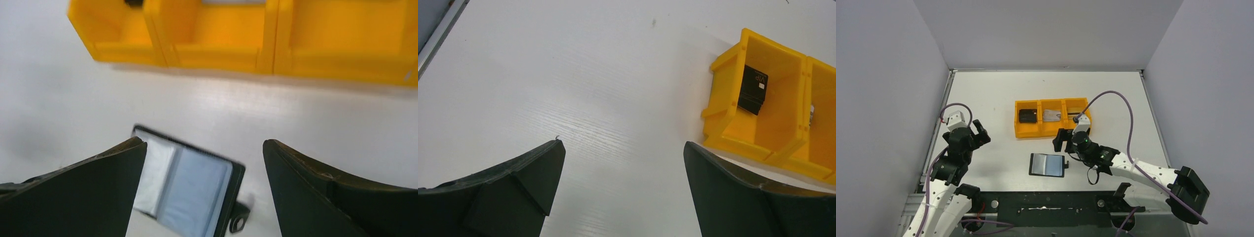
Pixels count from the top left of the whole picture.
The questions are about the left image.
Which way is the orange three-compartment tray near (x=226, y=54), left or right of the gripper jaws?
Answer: Pretty sure it's right.
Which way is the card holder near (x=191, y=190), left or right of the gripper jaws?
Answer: Pretty sure it's left.
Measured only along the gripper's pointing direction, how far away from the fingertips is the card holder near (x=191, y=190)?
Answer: Roughly 0.5 in.
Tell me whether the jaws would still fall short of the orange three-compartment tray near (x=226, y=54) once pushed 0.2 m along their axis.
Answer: No.
